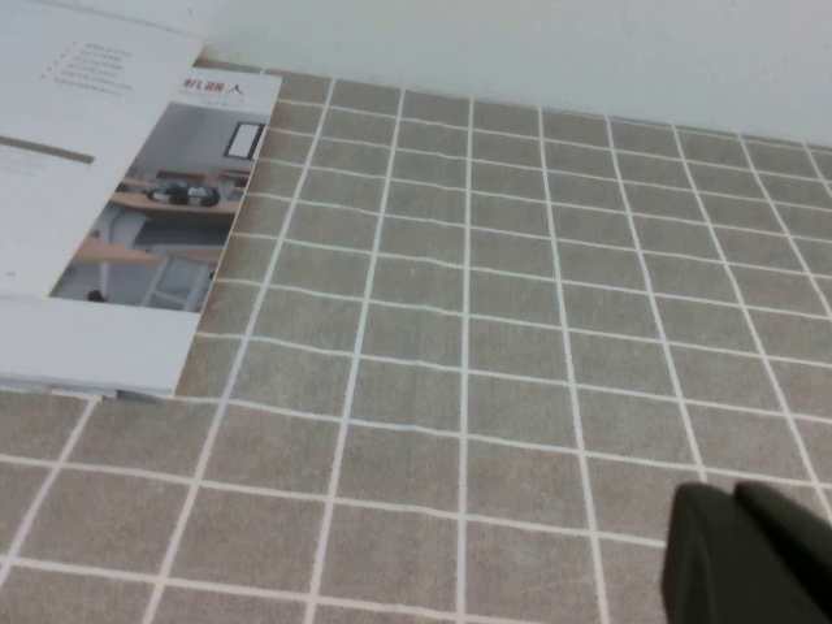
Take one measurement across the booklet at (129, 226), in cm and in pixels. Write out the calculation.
True size ≈ 7.9 cm
Edge pixels: (66, 204), (219, 258)
Size in pixels = √((219 − 66)² + (258 − 204)²) = 162 px
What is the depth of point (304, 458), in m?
0.309
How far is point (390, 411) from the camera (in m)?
0.335
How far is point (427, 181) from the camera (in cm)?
48.3
